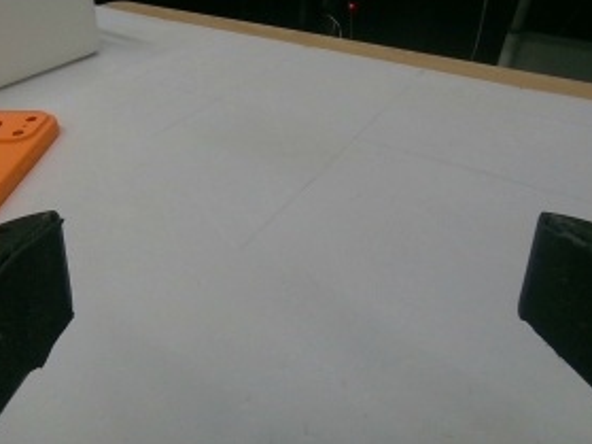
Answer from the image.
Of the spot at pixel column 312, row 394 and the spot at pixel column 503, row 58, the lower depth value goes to the spot at pixel column 312, row 394.
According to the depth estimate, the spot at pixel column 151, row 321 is 189 mm from the camera.
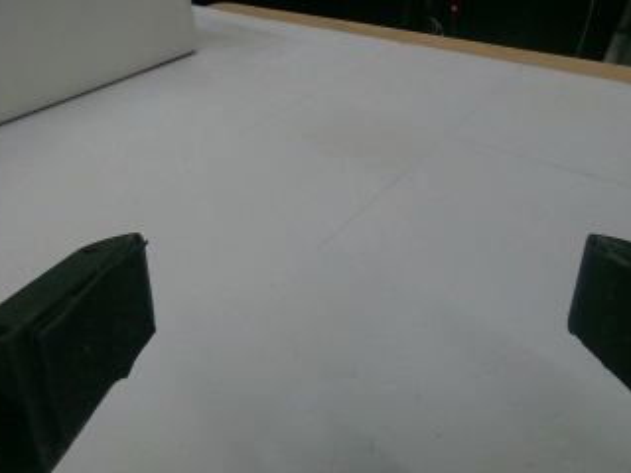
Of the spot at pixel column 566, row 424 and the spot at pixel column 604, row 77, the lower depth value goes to the spot at pixel column 566, row 424.
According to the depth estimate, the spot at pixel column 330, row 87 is 353 mm from the camera.
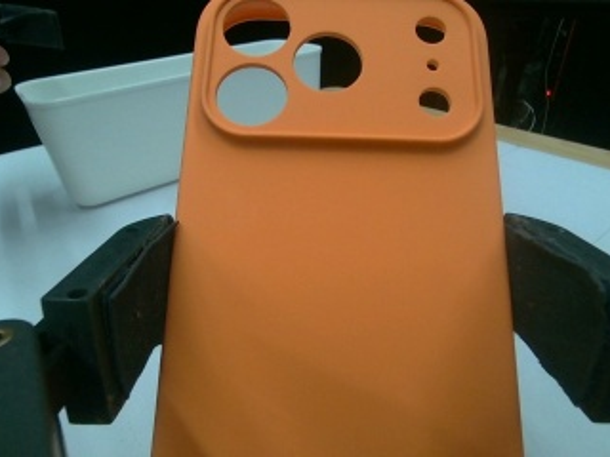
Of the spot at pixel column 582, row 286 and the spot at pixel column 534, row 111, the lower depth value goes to the spot at pixel column 582, row 286.
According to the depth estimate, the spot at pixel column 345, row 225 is 83 mm from the camera.
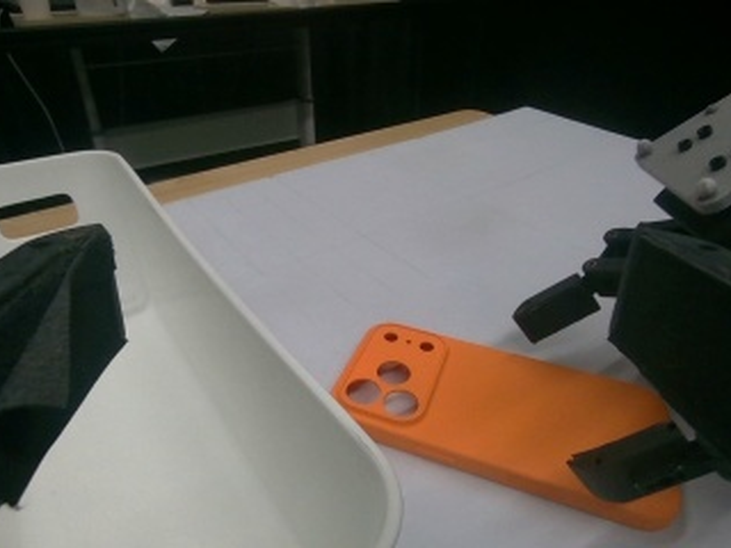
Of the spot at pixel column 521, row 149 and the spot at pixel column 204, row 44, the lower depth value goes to the spot at pixel column 521, row 149.
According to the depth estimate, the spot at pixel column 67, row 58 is 1388 mm from the camera.
